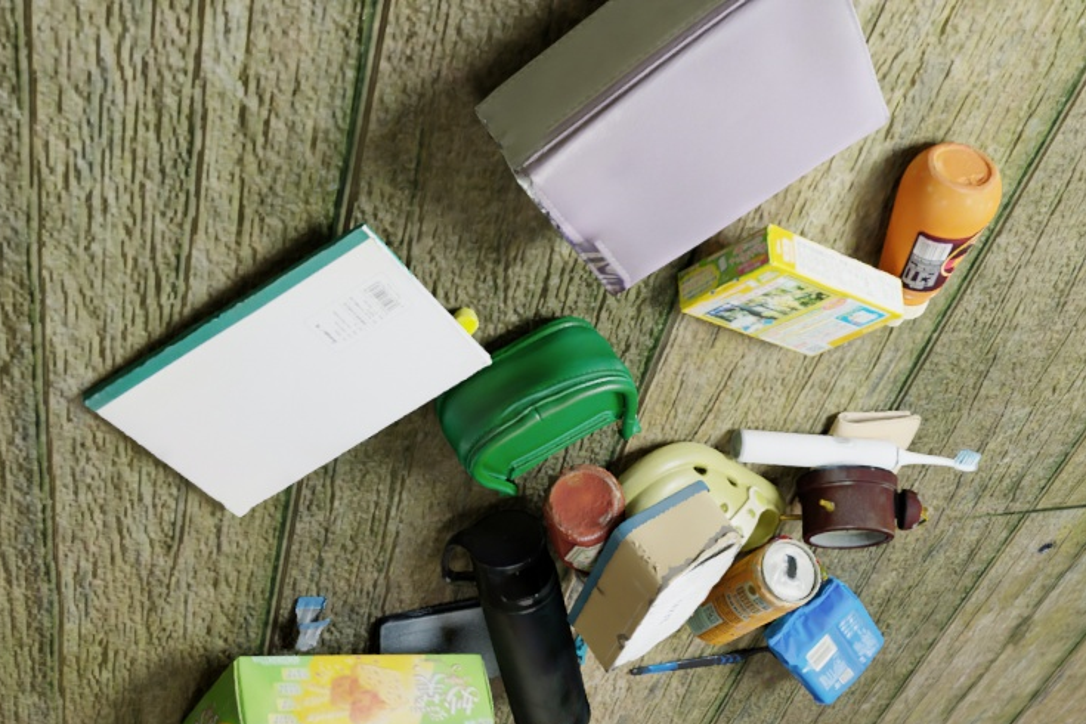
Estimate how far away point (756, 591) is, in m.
1.136
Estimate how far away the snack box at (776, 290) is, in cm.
93.4
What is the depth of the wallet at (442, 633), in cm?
114.3
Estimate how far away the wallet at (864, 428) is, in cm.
115.8
